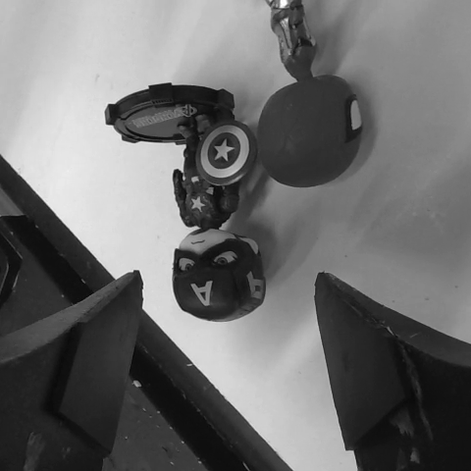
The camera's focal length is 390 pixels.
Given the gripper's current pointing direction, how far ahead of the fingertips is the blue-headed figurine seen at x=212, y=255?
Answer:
0.5 inches in the pointing direction.
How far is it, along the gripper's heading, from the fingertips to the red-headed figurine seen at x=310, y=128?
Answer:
1.4 inches.
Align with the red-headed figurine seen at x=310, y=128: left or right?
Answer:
Going by the photo, right.
